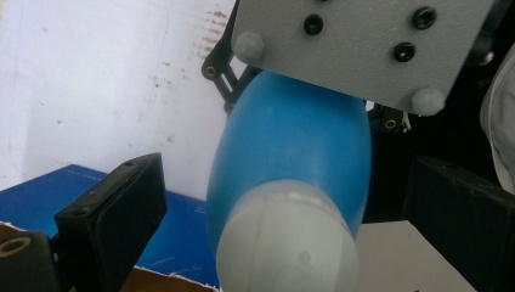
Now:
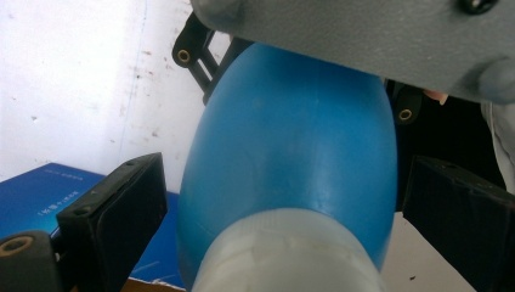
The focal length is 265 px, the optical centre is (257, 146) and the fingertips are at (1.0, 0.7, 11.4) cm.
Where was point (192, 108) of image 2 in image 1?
[206, 116]
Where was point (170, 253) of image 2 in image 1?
[185, 248]
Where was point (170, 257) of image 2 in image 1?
[184, 252]
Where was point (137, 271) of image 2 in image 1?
[155, 265]
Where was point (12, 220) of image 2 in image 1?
[36, 220]
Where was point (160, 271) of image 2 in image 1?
[176, 266]
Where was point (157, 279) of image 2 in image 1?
[173, 272]
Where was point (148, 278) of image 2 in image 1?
[165, 271]
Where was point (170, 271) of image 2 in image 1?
[184, 266]
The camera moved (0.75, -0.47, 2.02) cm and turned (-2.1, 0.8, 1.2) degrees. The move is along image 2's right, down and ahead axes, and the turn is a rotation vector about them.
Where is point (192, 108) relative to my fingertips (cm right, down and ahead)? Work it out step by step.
Same point in image 1: (206, 116)
Lens distortion: small
Corrected for the turn = (206, 116) rotated by (2.1, -0.8, -1.2) degrees = (201, 107)
Shift in x = 201 - 192 = 9 px, too small to triangulate
Estimated depth ≈ 34.7 cm
Right of the camera = (x - centre x) · depth / focal length = (192 - 257) · 34.7 / 265 = -8.5 cm
Down from the camera = (y - centre y) · depth / focal length = (108 - 146) · 34.7 / 265 = -5.0 cm
Offset = (right, down, depth) - fingertips = (-8.5, -5.0, 34.7) - (1.0, 0.7, 11.4) = (-9.5, -5.7, 23.3) cm
Between the fingers? no
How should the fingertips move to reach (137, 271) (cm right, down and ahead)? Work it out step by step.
Same point in image 1: (155, 265)
Lens distortion: small
Corrected for the turn = (155, 265) rotated by (2.1, -0.8, -1.2) degrees = (155, 256)
Shift in x = 155 - 137 = 18 px
Pixels from centre = 155 - 257 = -102 px
Depth = (focal length · move right - pixels from centre · move ahead) / shift = (265 · 0.75 - (-102) · 2.02) / 18 = (198.75 - (-206.04)) / 18 = 404.79 / 18 = 22.5 cm
Right of the camera ≈ -10.3 cm
Down from the camera ≈ 10.8 cm
Offset = (right, down, depth) - fingertips = (-10.3, 10.8, 22.5) - (1.0, 0.7, 11.4) = (-11.3, 10.1, 11.1) cm
Between the fingers? no
